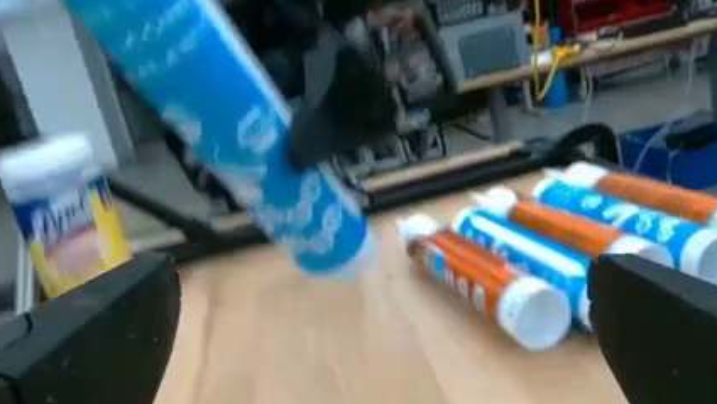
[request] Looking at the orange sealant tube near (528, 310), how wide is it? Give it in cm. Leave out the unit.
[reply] 4.4
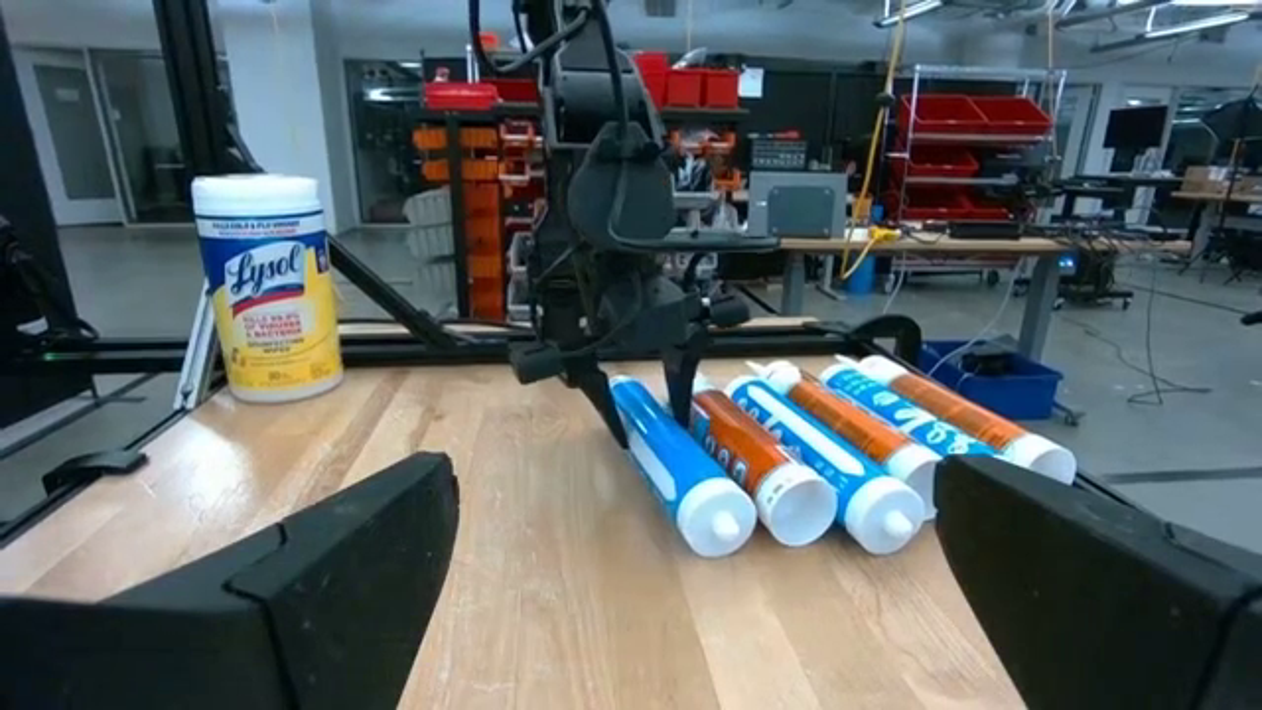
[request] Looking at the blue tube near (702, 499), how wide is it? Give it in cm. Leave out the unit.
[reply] 4.3
